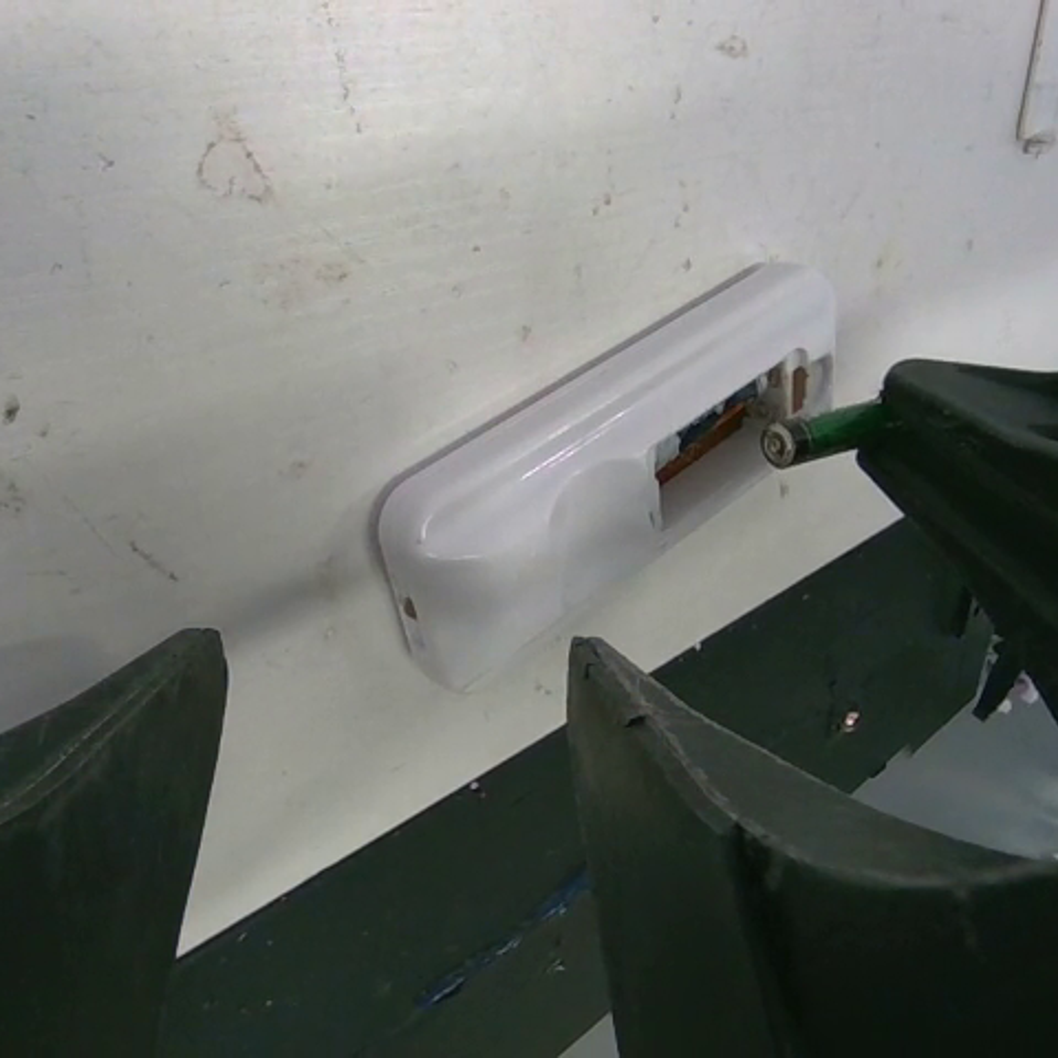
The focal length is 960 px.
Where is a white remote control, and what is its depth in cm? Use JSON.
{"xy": [556, 497], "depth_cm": 18.6}
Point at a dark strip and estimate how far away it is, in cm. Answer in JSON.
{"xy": [882, 653], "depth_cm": 36.8}
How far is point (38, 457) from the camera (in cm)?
14.0
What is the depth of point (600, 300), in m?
0.204
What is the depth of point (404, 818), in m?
0.221
